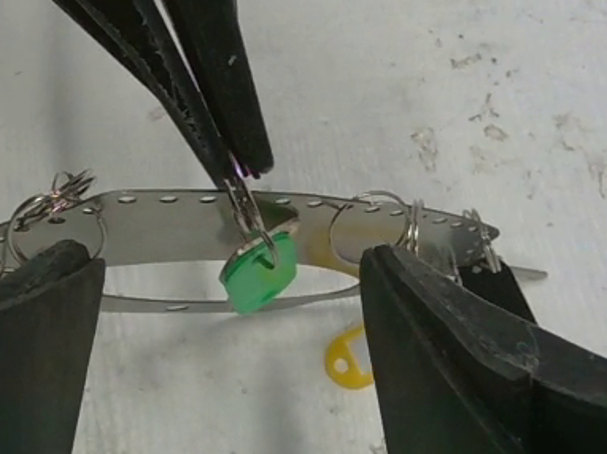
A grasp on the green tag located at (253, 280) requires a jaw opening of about 0.020m.
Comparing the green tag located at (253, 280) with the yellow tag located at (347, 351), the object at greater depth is the yellow tag.
